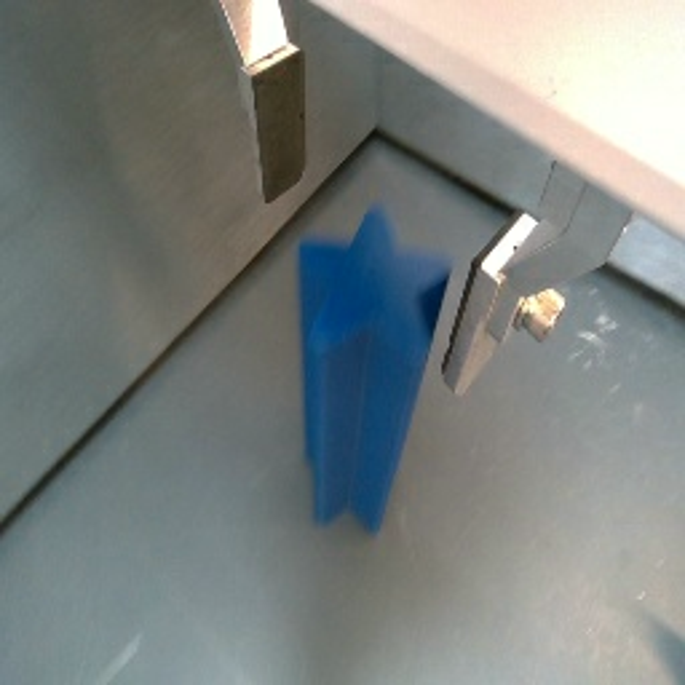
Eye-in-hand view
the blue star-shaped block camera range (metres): 0.109
